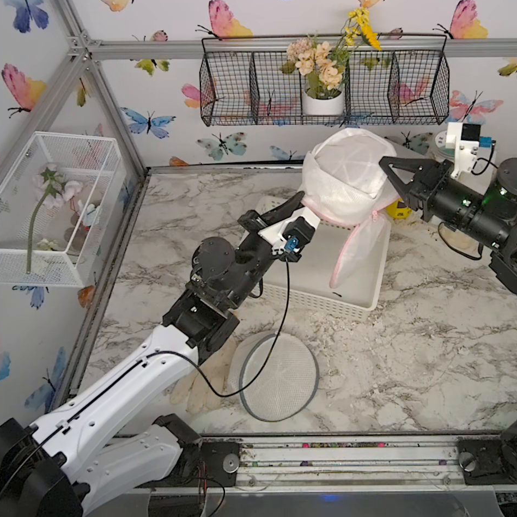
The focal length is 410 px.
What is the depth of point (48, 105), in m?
0.804
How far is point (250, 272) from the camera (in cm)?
59.9
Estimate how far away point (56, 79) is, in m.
0.864
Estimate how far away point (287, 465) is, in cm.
76.3
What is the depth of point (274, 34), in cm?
90.6
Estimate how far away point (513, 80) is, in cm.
104.7
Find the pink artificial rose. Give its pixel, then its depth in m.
(52, 190), 0.757 m
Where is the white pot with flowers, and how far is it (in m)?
(318, 65), 0.825 m
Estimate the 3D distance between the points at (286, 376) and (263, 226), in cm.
37.0
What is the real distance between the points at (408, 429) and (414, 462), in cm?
5.5
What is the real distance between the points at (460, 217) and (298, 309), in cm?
51.5
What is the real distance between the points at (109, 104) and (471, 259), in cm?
95.2
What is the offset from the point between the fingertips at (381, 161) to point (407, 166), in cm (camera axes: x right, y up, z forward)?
3.6, -1.0, -1.5
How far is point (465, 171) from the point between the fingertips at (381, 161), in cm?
12.0
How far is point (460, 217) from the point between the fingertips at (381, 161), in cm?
14.4
